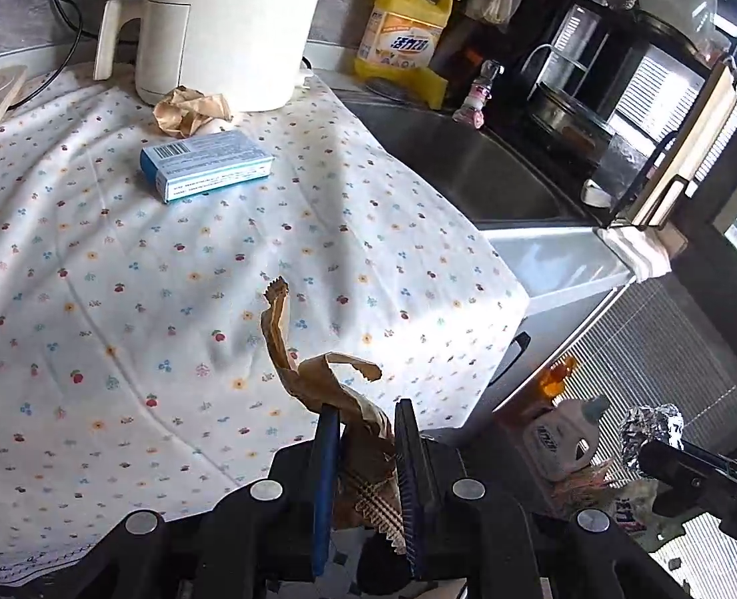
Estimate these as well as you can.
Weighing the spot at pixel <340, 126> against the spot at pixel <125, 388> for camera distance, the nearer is the spot at pixel <125, 388>.
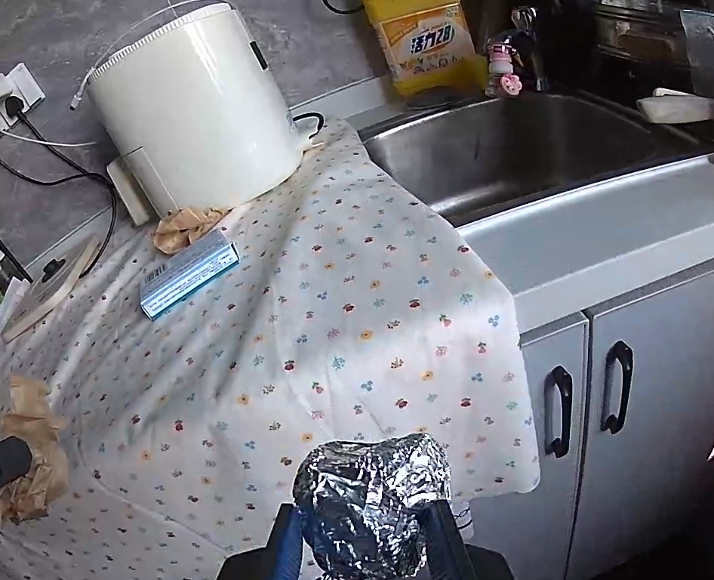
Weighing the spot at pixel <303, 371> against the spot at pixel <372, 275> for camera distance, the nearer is the spot at pixel <303, 371>.
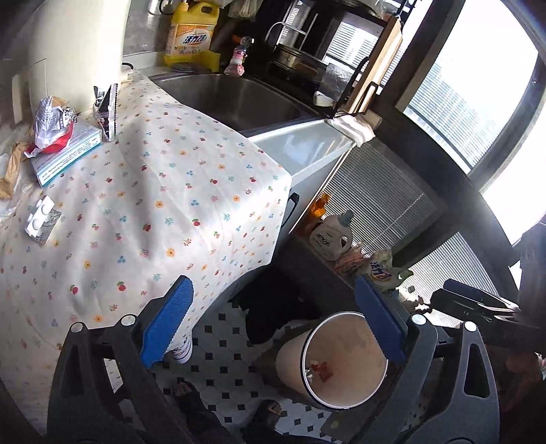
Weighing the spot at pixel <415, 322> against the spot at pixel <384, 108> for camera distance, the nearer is the spot at pixel <415, 322>.
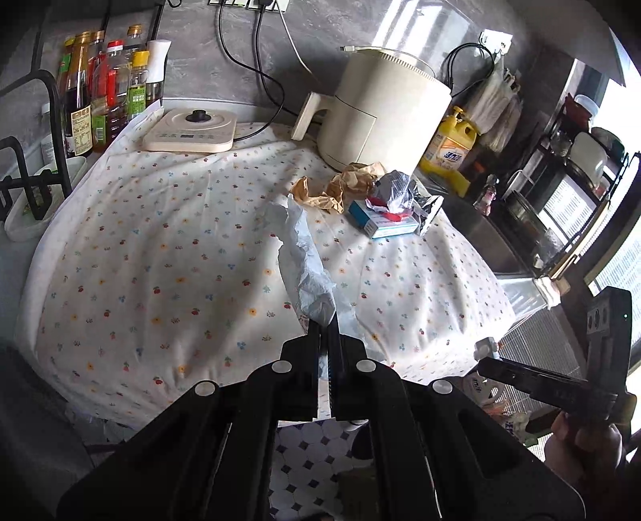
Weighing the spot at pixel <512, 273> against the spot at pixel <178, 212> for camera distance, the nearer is the spot at pixel <178, 212>.
